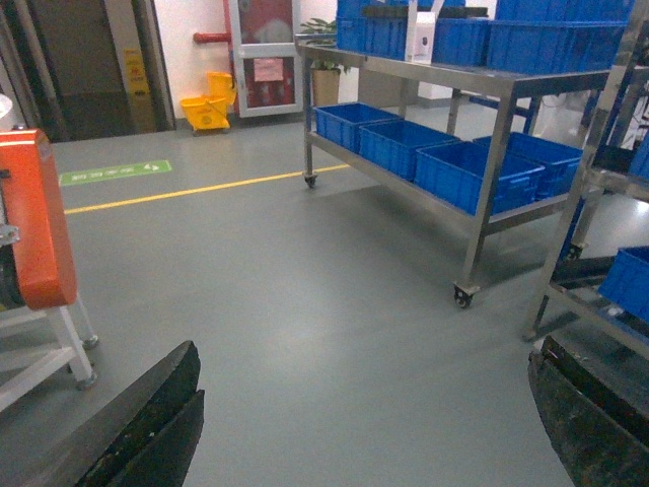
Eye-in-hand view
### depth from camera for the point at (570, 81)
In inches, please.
Around 54.4 inches.

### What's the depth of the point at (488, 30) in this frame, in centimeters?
Around 160.9 centimeters.

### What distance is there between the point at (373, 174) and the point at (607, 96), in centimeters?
Around 110.4 centimeters.

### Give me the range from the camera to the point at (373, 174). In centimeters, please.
Around 205.0 centimeters.

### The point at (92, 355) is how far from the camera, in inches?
Around 57.1 inches.

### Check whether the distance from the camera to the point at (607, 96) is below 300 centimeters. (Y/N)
Y.

